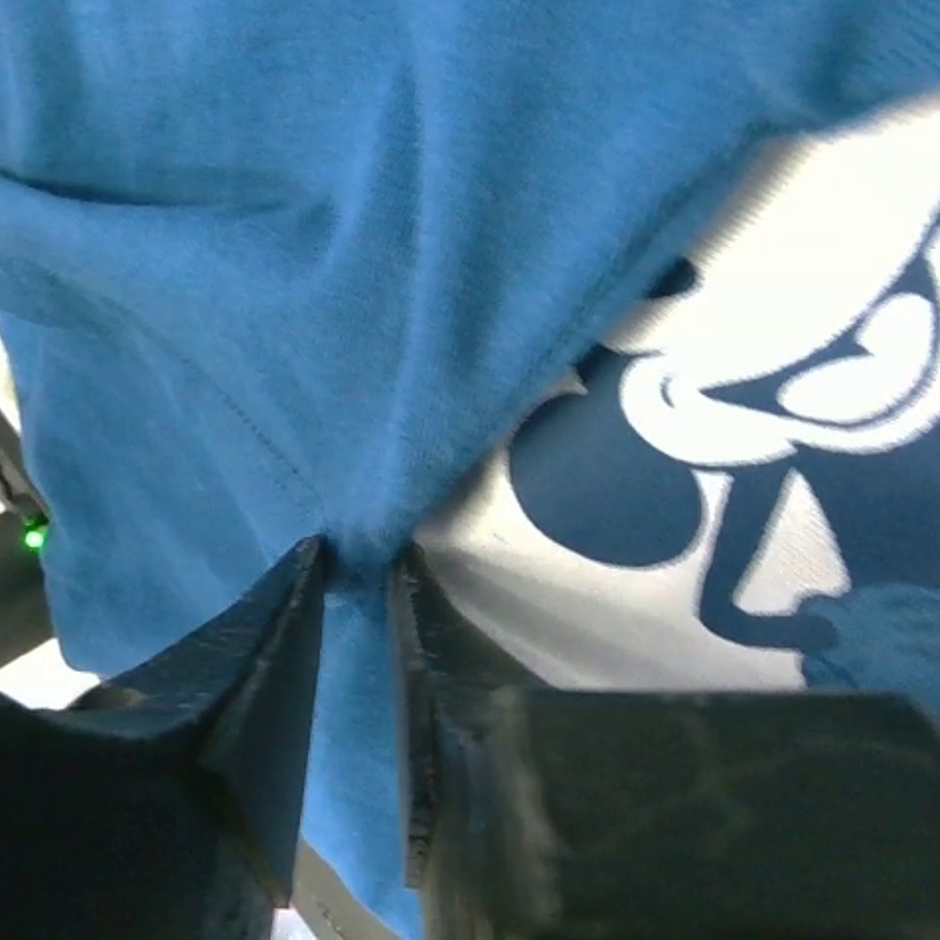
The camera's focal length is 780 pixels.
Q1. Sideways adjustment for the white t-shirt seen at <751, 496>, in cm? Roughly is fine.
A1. right by 5 cm

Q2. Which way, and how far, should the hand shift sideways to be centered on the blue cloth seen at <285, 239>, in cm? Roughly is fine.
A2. left by 1 cm

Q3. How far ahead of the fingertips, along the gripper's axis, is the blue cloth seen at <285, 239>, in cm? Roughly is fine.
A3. about 2 cm

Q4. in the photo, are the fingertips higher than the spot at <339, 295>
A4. no

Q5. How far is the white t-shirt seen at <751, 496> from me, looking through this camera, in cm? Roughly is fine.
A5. about 8 cm

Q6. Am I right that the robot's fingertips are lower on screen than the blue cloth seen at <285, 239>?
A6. yes

